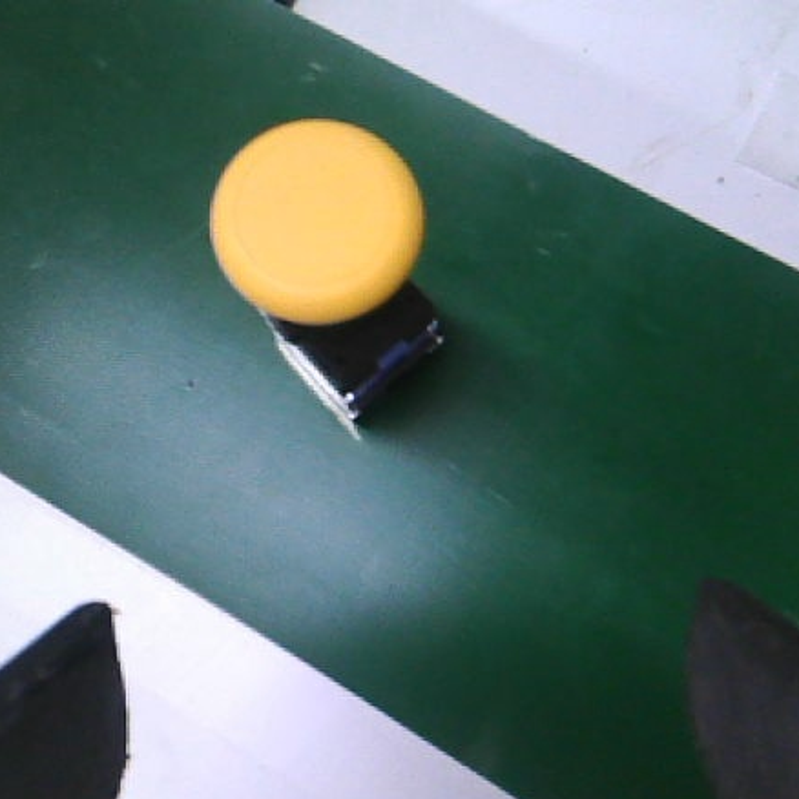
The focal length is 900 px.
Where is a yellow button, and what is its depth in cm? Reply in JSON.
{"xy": [316, 214], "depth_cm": 15.5}
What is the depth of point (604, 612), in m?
0.215
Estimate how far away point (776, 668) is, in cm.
9.1
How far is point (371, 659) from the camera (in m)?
0.214
